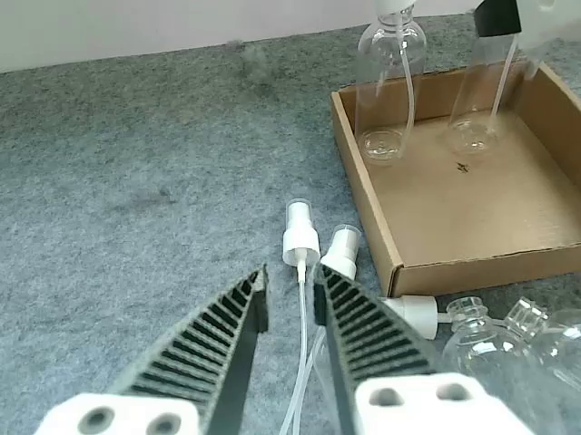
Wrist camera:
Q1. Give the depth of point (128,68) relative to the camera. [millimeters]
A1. 407 mm

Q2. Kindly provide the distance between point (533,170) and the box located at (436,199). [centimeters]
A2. 7.3 cm

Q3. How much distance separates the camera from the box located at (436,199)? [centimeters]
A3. 27.6 cm

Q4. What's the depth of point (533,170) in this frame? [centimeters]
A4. 28.4 cm

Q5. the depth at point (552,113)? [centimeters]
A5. 28.3 cm

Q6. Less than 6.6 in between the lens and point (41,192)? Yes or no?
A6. no

